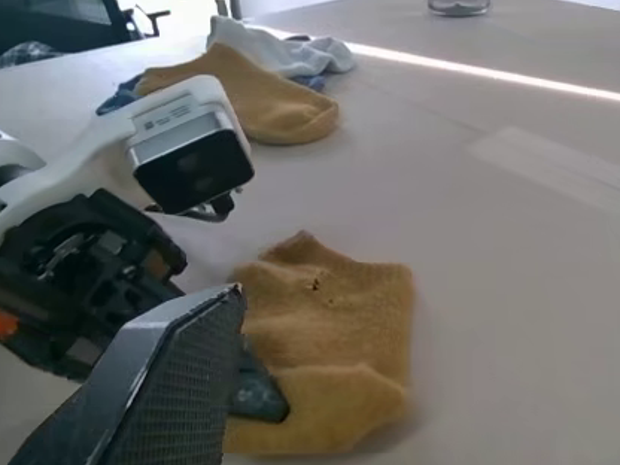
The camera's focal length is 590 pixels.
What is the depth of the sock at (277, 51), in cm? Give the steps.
Actual size ≈ 13.8 cm
Edges: (209, 38), (354, 66)
Apparent size = √((354 - 209)² + (66 - 38)²) = 148 px
Depth = focal length × actual size / apparent size = 590 × 13.8 / 148 = 55.0 cm
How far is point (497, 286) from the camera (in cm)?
28.6
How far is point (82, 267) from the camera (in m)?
0.201
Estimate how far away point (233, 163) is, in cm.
23.1
